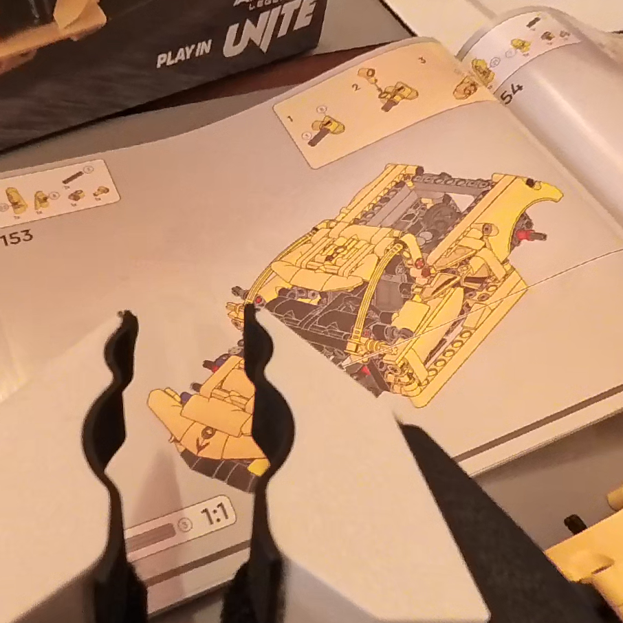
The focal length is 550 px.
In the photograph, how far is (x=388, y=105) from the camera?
0.904 ft

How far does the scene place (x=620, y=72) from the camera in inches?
12.26

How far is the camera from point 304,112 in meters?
0.275

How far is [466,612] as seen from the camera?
0.067 metres

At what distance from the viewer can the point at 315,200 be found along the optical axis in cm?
25.3

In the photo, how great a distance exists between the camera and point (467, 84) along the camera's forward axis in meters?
0.288

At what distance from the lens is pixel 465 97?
0.923ft

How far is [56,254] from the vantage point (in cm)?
21.3

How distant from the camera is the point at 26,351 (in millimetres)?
187
